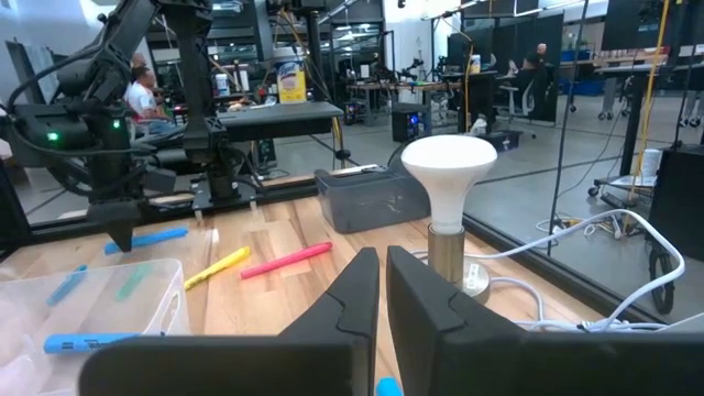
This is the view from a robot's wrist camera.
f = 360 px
Cutting the photo along a vertical line between the lamp at (448,160) and the slim pink plastic marker at (321,248), which half, right or left, would the lamp at (448,160) end up in? Answer: right
Sorting objects by depth in ascending order, with depth measured from the camera, which comes first, the lamp at (448,160) or the slim pink plastic marker at (321,248)? Answer: the lamp
From the camera's view, which of the two is not the rightmost: the slim pink plastic marker at (321,248) or the lamp at (448,160)? Answer: the slim pink plastic marker
